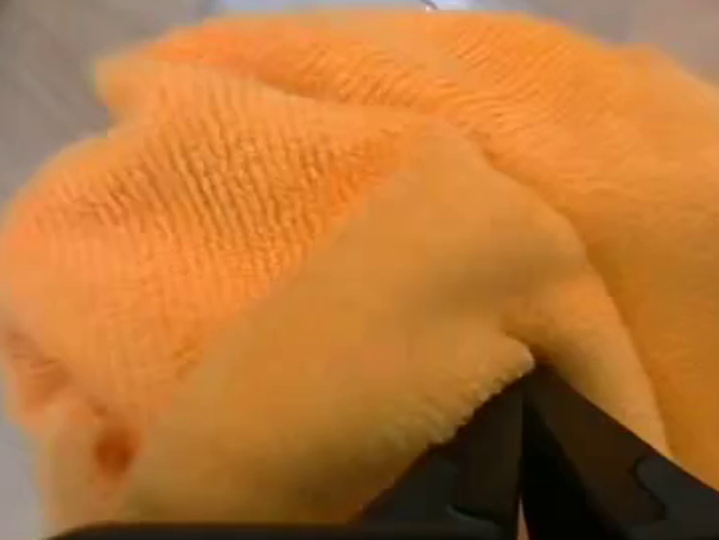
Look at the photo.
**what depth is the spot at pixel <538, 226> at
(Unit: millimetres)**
92 mm.

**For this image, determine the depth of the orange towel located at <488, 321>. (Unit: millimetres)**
I'd estimate 90 mm.

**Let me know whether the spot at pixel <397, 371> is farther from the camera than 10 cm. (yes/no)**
no

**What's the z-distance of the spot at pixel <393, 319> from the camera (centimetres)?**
Roughly 8.6 cm from the viewpoint.

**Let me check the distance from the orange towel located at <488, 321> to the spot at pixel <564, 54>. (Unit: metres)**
It comes to 0.052 m.

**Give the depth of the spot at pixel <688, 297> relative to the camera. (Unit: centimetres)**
About 10.2 cm.

